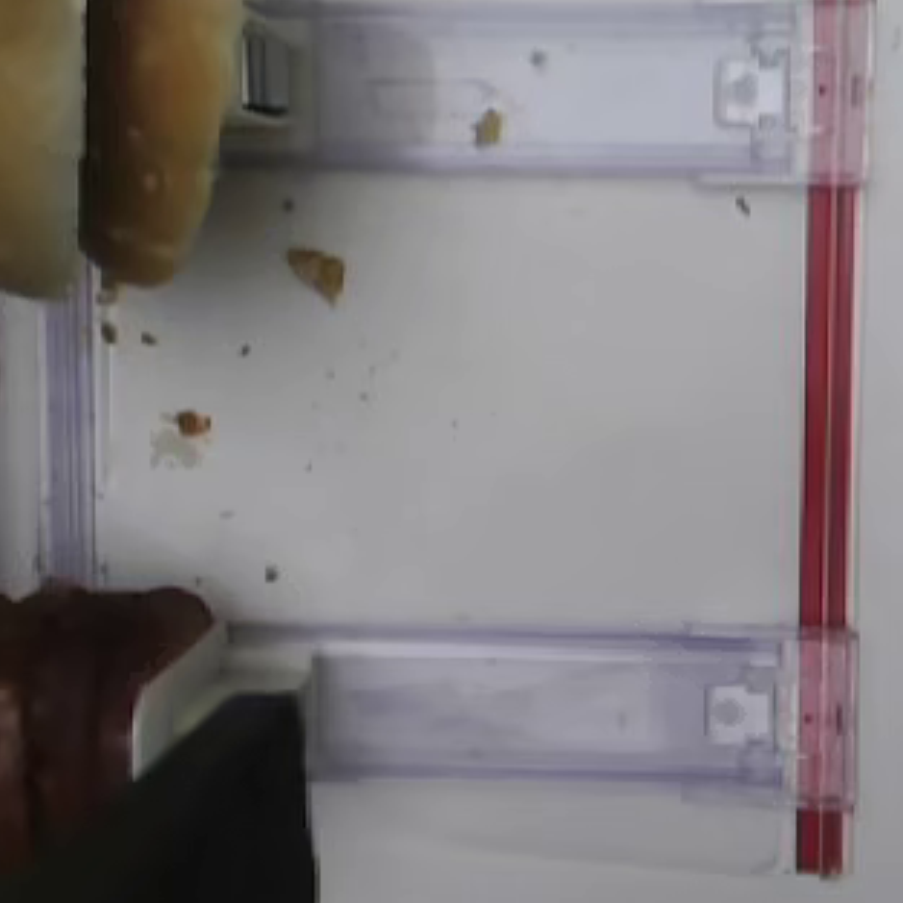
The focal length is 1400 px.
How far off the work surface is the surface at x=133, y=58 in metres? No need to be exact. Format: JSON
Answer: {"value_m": 0.08}
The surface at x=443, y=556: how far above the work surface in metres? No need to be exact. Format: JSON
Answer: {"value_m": 0.00}
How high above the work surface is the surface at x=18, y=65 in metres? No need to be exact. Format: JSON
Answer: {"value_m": 0.10}
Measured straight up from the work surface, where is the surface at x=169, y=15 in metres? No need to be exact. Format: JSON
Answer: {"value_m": 0.08}
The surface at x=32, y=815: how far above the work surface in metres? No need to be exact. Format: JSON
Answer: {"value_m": 0.06}
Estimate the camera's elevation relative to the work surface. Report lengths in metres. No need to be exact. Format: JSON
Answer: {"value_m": 0.30}
